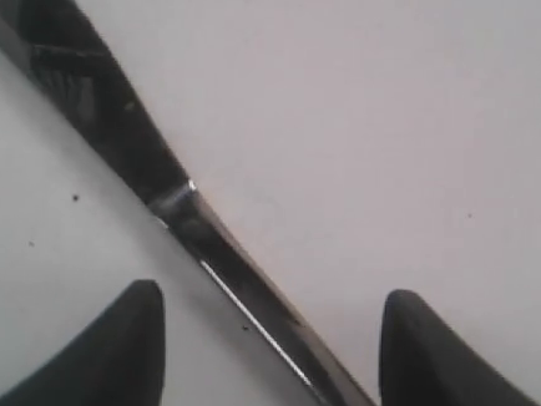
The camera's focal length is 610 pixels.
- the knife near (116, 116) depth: 13 centimetres
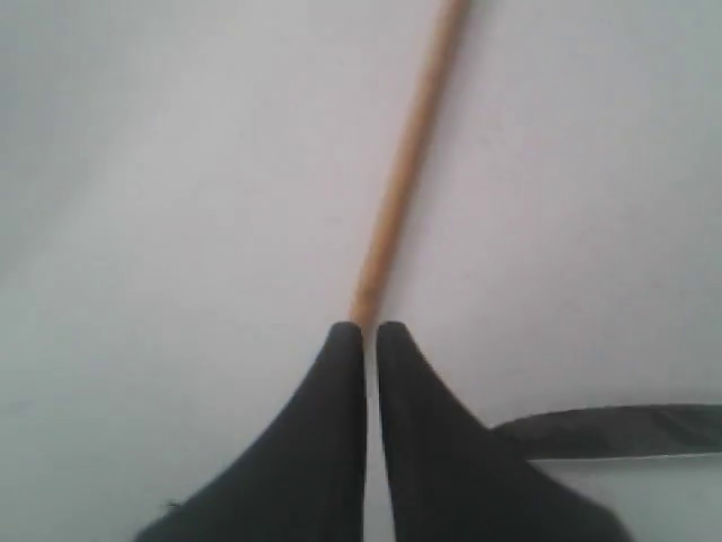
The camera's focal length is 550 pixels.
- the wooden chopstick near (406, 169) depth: 20 centimetres
